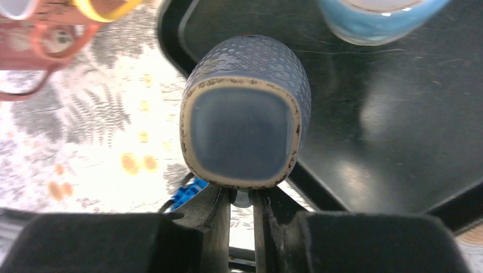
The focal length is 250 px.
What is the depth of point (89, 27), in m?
0.291
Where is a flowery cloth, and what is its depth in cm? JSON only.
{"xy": [91, 158], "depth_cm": 39.4}
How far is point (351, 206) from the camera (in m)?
0.255
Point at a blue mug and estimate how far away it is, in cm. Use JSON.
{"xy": [245, 115], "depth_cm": 8.4}
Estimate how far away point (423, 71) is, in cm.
20.2
